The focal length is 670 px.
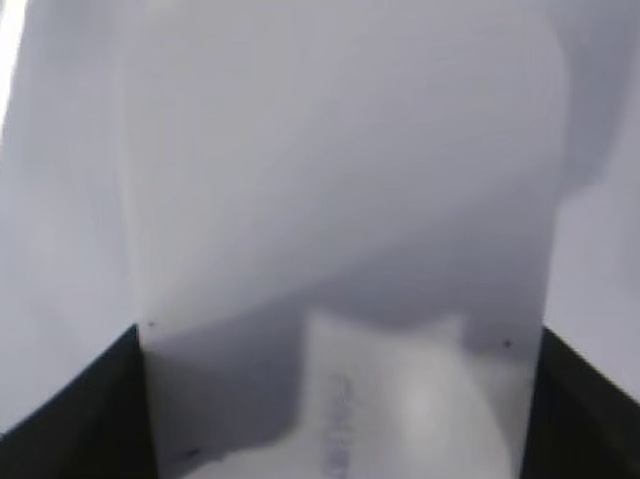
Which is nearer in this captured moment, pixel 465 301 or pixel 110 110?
pixel 465 301

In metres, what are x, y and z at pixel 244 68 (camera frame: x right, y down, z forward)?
(-0.010, -0.023, 0.092)

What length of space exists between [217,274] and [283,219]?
13mm

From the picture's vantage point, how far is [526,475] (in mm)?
106

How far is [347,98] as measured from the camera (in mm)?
92

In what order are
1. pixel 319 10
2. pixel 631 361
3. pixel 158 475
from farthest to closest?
pixel 631 361
pixel 158 475
pixel 319 10

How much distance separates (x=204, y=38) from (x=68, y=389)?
52mm

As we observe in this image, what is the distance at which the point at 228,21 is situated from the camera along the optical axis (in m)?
0.09

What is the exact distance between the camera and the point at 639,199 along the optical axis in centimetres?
20.6

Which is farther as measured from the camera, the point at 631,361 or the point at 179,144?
the point at 631,361

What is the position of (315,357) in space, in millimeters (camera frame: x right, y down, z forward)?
(-1, 18, 105)

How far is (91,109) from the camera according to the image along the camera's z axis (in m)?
0.23

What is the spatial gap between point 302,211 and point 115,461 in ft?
0.14

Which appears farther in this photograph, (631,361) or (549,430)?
(631,361)

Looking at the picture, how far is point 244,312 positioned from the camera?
0.10 m

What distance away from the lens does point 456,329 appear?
0.10m

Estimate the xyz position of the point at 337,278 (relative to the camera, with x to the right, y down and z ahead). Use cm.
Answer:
(0.3, 0.6, 10.0)

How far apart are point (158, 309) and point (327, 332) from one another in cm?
2.6

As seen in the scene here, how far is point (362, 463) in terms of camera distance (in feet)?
0.37

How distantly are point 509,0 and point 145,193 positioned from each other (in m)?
0.14

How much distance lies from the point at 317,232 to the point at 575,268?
14.6 cm

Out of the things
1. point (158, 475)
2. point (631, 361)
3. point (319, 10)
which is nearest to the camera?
point (319, 10)

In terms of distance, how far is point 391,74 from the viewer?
0.298 feet
